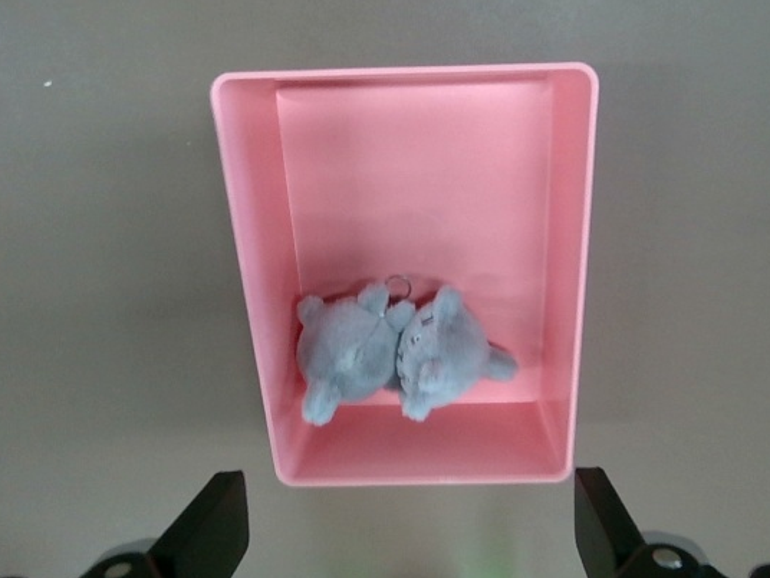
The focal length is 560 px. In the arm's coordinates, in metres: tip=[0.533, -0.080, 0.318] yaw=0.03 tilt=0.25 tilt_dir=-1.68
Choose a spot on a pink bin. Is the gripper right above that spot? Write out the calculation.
Pink bin: at (435, 176)
Spot straight below the gripper: (444, 207)
Error right in the image ~ -0.007 m
Error up in the image ~ 0.026 m
Image right, in the arm's axes = (cos(yaw), sin(yaw)) = (cos(0.03), sin(0.03)) = (1.000, 0.030)
Image up, in the arm's axes = (-sin(yaw), cos(yaw)) = (-0.030, 1.000)
Move = error right * image right + error up * image up = -0.007 * (1.000, 0.030) + 0.026 * (-0.030, 1.000) = (-0.008, 0.026) m
Target = tip + move = (0.533, -0.080) + (-0.008, 0.026) = (0.525, -0.054) m
Distance to move = sqrt((-0.008)**2 + 0.026**2) = 0.027 m
Lined up (within 0.02 m)? 0.027 >= 0.02, so no
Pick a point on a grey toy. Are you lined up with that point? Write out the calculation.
Grey toy: at (349, 337)
Spot straight below the gripper: (444, 207)
Error right in the image ~ -0.076 m
Error up in the image ~ -0.093 m
Image right, in the arm's axes = (cos(yaw), sin(yaw)) = (cos(0.03), sin(0.03)) = (1.000, 0.030)
Image up, in the arm's axes = (-sin(yaw), cos(yaw)) = (-0.030, 1.000)
Move = error right * image right + error up * image up = -0.076 * (1.000, 0.030) + (-0.093) * (-0.030, 1.000) = (-0.073, -0.095) m
Target = tip + move = (0.533, -0.080) + (-0.073, -0.095) = (0.460, -0.175) m
Distance to move = sqrt((-0.073)**2 + (-0.095)**2) = 0.120 m
Lined up (within 0.02 m)? 0.120 >= 0.02, so no
